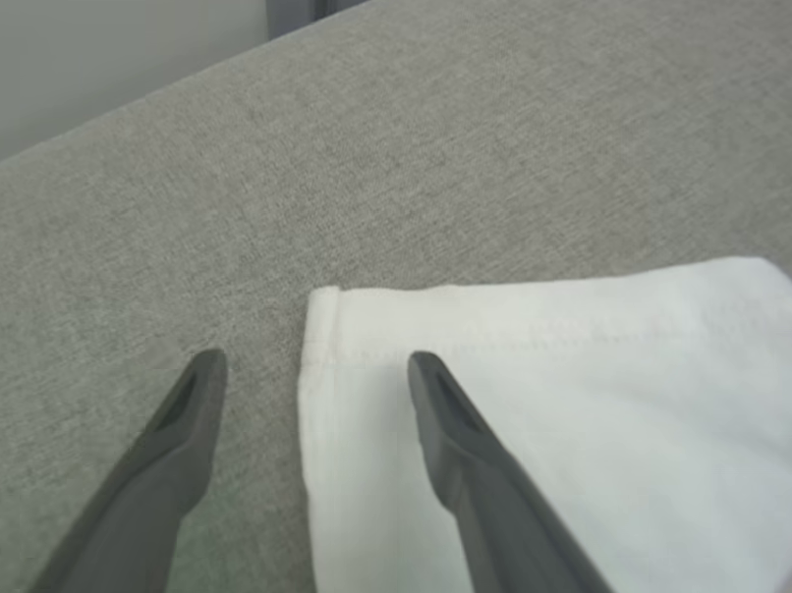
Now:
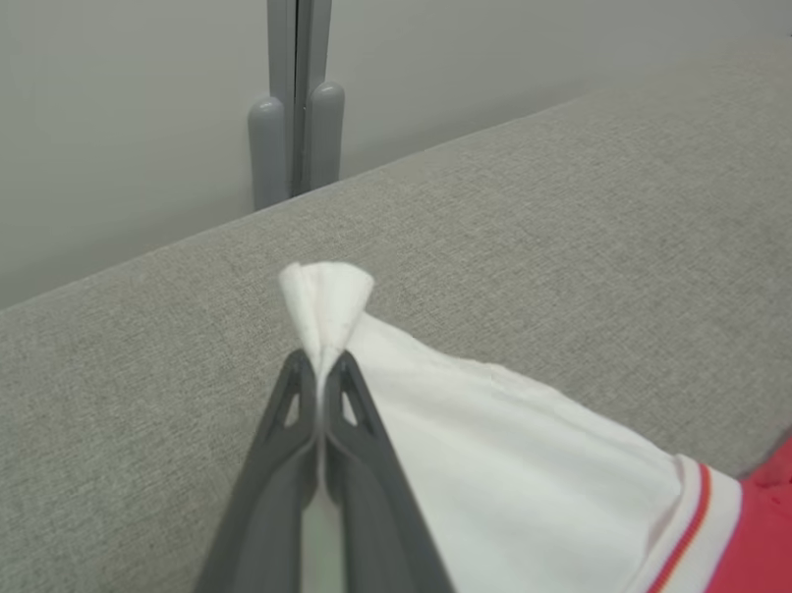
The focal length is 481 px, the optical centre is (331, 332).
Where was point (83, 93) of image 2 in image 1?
out of view
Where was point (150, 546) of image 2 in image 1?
hidden
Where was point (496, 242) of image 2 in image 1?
[625, 72]
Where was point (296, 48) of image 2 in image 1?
out of view
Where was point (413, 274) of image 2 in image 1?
[508, 119]
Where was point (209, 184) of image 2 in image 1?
[216, 28]
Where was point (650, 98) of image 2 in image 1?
out of view
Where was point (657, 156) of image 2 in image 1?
out of view
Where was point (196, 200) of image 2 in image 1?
[201, 51]
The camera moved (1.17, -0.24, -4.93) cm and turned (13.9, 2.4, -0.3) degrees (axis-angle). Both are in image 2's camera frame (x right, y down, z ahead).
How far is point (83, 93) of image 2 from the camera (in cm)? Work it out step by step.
Match in image 1: out of view, so can't triangulate
Estimated depth: about 37.4 cm
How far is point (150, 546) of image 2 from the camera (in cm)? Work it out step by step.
Match in image 1: hidden, so can't triangulate
Estimated depth: about 13.9 cm
